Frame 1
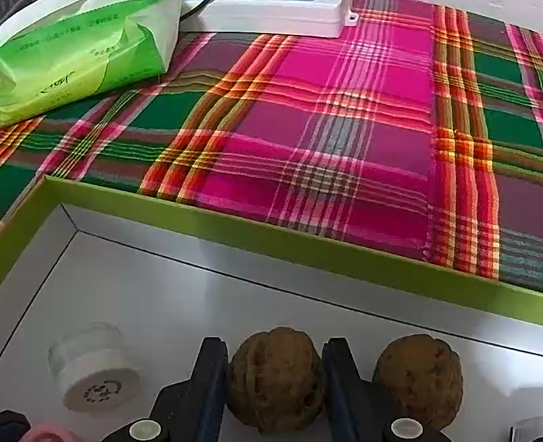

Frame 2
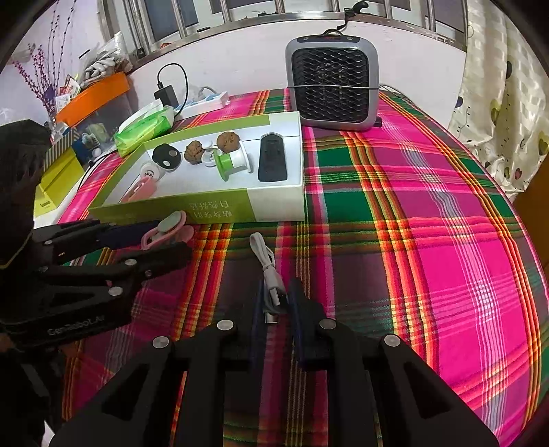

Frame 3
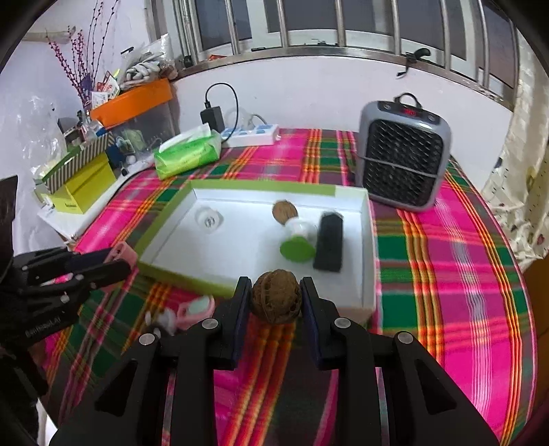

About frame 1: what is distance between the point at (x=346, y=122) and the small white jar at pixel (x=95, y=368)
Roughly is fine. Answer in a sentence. The direct distance between the point at (x=346, y=122) and the small white jar at pixel (x=95, y=368) works out to 0.16 m.
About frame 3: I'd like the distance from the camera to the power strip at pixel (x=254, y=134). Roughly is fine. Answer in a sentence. The power strip at pixel (x=254, y=134) has a depth from the camera of 0.42 m.
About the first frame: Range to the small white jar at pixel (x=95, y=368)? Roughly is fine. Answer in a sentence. The small white jar at pixel (x=95, y=368) sits 0.11 m from the camera.
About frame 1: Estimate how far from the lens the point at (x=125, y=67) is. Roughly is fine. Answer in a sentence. The range from the camera to the point at (x=125, y=67) is 0.22 m.
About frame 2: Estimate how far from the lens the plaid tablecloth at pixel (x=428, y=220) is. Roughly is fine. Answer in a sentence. Seen from the camera, the plaid tablecloth at pixel (x=428, y=220) lies at a depth of 0.14 m.
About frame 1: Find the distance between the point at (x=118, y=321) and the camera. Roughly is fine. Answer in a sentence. Measured from the camera, the point at (x=118, y=321) is 0.14 m away.
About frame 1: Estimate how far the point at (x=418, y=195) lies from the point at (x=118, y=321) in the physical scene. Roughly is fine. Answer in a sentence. Measured in 3D, the distance from the point at (x=118, y=321) to the point at (x=418, y=195) is 0.13 m.
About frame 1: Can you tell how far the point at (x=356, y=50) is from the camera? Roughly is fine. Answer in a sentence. The depth of the point at (x=356, y=50) is 0.26 m.
